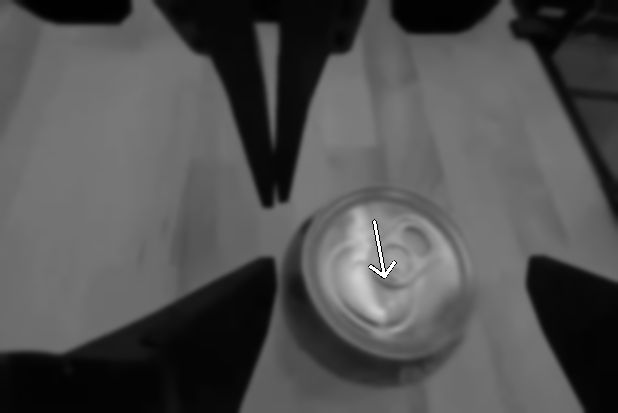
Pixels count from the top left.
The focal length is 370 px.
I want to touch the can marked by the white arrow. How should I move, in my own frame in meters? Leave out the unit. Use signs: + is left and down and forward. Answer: [0.004, 0.002, 0.003]
